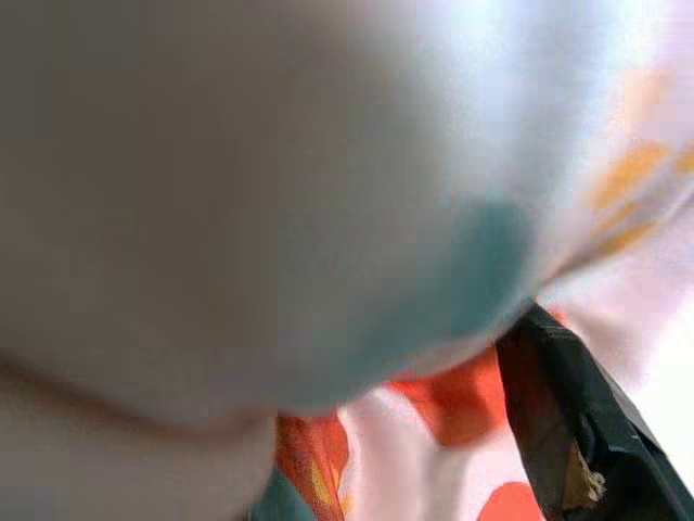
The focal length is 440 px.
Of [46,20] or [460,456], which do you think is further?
[460,456]

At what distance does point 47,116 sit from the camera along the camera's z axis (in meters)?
0.103

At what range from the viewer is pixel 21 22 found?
83 mm

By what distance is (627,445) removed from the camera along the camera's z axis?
0.064 metres

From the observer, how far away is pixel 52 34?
8.9 cm

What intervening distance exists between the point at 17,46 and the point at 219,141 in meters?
0.040

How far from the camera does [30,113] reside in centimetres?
9.4

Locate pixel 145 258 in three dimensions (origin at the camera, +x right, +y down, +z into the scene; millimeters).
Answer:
(-41, 0, 89)

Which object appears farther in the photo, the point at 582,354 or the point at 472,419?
the point at 472,419

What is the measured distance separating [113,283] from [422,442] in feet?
0.262

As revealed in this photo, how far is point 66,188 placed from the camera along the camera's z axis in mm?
102

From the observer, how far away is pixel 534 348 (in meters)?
0.081

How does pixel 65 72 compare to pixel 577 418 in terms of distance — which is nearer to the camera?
pixel 577 418

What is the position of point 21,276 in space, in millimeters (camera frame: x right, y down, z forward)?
(-76, 4, 103)

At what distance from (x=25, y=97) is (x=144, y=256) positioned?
0.041m

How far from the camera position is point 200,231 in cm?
8.9

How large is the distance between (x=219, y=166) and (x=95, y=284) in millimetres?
37

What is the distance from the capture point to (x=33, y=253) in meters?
0.101

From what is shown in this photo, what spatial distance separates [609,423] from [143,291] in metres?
0.087

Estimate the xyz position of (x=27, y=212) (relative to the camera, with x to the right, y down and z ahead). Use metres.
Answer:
(-0.071, -0.010, 0.098)
